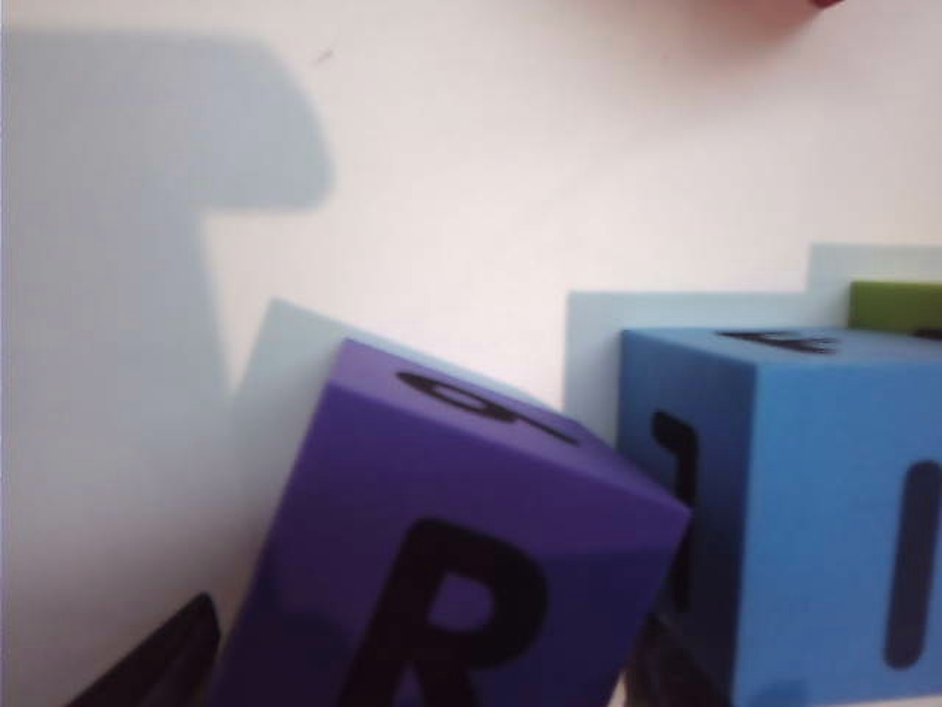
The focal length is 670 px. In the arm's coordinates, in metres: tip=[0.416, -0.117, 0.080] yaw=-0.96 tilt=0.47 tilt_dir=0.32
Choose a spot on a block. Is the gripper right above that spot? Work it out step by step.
Block: at (465, 553)
Spot straight below the gripper: (418, 623)
Gap right in the picture ≈ 0.005 m
Gap up in the picture ≈ 0.015 m
Picture right, in the arm's axes = (cos(yaw), sin(yaw)) = (cos(-0.96), sin(-0.96)) = (0.574, -0.819)
Picture up, in the arm's axes = (-sin(yaw), cos(yaw)) = (0.819, 0.574)
Move = gap right * picture right + gap up * picture up = 0.005 * (0.574, -0.819) + 0.015 * (0.819, 0.574) = (0.015, 0.005) m
New position = tip + move = (0.416, -0.117) + (0.015, 0.005) = (0.431, -0.112) m
Distance to move = sqrt(0.015^2 + 0.005^2) = 0.016 m
Lined up (within 0.02 m)? 0.016 < 0.02, so yes
